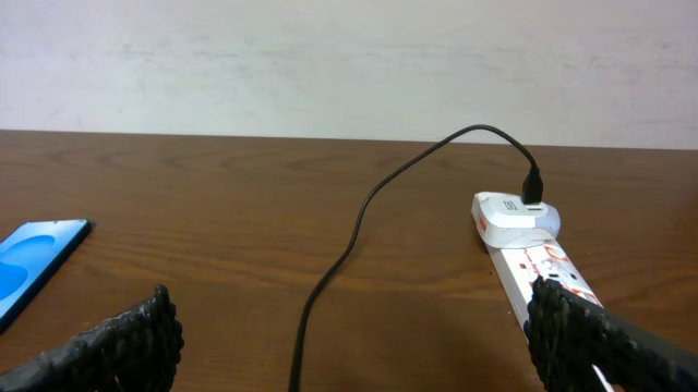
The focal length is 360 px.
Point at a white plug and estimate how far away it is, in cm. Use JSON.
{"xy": [517, 224], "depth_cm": 31.4}
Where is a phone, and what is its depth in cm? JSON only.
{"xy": [41, 243], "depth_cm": 36.1}
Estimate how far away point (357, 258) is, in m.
0.355
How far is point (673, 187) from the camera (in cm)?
48.1
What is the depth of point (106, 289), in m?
0.320
